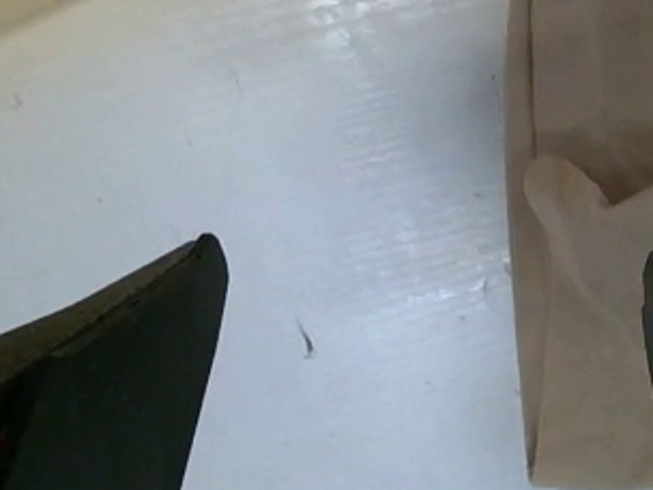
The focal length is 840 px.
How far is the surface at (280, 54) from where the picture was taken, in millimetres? 259mm
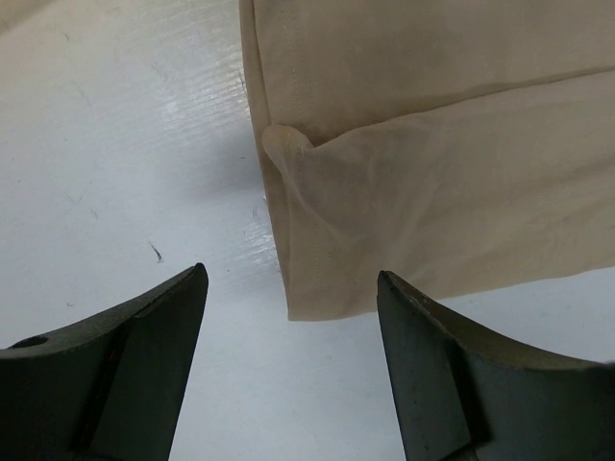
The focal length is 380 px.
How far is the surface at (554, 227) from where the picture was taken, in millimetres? 210mm
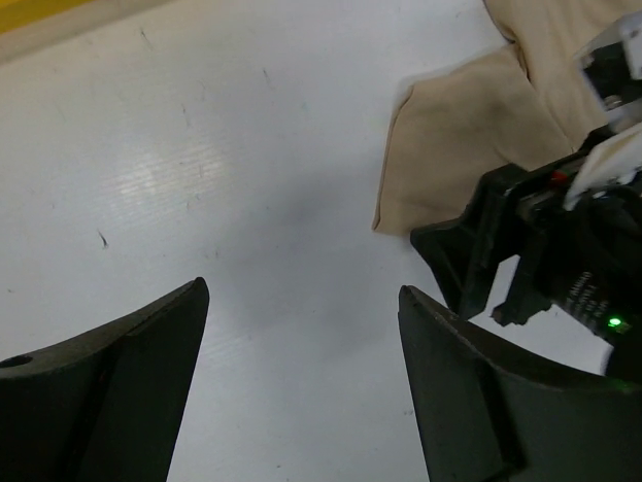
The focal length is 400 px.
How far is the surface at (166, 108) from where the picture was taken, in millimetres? 283mm
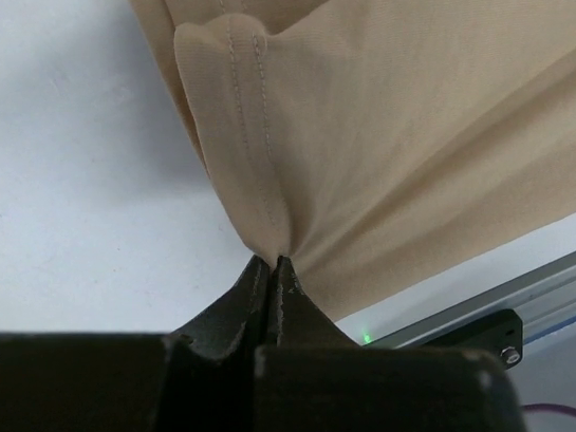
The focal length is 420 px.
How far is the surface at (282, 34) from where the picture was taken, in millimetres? 125mm
